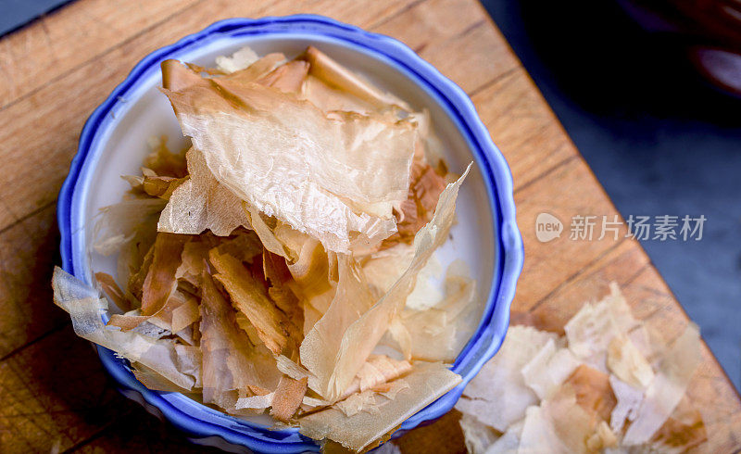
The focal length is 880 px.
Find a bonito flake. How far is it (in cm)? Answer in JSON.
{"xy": [297, 157], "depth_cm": 21.4}
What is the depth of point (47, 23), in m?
0.262
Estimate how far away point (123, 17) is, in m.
0.264
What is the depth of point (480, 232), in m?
0.248
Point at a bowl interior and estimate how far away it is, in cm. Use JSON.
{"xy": [159, 121], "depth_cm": 23.8}
